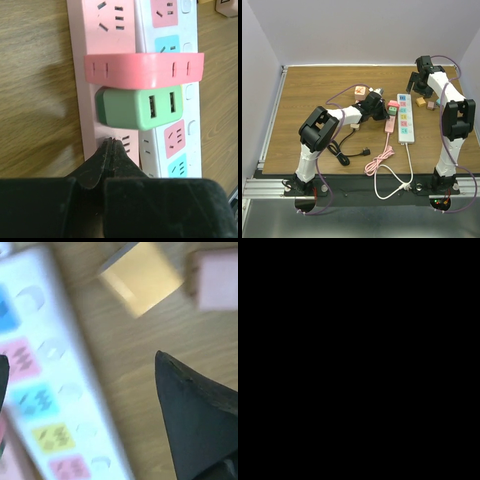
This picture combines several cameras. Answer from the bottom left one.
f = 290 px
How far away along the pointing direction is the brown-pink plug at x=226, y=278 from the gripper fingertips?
6.4 cm
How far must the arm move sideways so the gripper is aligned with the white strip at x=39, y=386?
left 3.6 cm
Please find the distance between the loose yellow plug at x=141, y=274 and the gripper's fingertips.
7.8 cm
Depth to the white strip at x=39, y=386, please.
22.7 cm
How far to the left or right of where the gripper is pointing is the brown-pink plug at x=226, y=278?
right 9.7 cm
